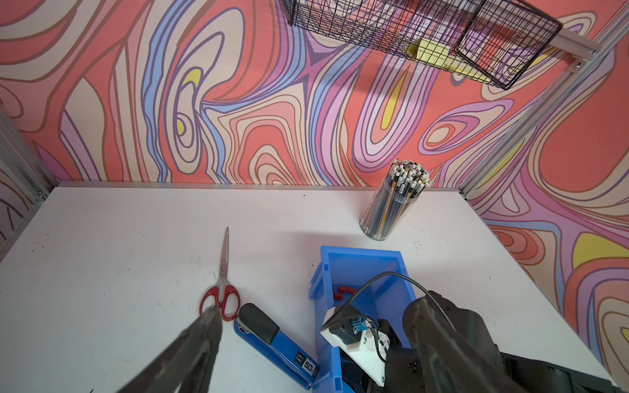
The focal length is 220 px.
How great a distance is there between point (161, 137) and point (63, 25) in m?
0.192

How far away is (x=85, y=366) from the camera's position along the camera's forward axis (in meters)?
0.292

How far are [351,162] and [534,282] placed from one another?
63.7cm

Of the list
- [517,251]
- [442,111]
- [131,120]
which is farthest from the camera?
[517,251]

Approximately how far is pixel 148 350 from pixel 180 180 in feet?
1.123

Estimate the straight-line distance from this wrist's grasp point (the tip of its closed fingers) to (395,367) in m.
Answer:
0.245

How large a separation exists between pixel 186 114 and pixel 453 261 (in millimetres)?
710

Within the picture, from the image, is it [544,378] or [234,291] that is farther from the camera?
[234,291]

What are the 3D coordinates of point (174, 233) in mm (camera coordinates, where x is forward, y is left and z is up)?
(443, 285, -76)

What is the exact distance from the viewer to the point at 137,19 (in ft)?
1.097

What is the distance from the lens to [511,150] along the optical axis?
2.329 feet

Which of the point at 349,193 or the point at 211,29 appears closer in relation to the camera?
the point at 211,29

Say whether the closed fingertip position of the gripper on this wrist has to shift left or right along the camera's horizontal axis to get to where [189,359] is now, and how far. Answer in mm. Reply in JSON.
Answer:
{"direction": "left", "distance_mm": 44}

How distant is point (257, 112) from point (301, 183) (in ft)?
0.774

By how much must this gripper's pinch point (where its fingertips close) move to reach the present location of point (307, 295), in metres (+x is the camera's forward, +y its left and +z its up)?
(0.332, 0.016, -0.136)

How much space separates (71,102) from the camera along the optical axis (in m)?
0.380

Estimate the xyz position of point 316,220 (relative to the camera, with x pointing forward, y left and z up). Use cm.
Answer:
(55.5, -0.1, -6.5)

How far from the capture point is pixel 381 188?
49.4cm

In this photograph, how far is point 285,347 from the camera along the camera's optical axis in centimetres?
32.3

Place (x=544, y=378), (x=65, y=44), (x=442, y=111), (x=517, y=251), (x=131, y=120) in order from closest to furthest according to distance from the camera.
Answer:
1. (x=544, y=378)
2. (x=65, y=44)
3. (x=131, y=120)
4. (x=442, y=111)
5. (x=517, y=251)

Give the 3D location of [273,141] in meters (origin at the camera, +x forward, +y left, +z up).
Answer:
(0.537, 0.104, 0.119)

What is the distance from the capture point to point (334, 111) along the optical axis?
0.520 meters

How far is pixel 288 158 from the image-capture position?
578mm

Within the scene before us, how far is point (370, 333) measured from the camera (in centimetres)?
26.5

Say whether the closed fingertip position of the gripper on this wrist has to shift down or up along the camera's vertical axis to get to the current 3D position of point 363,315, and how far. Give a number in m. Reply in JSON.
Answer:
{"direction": "down", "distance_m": 0.088}

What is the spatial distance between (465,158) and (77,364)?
98.8 cm
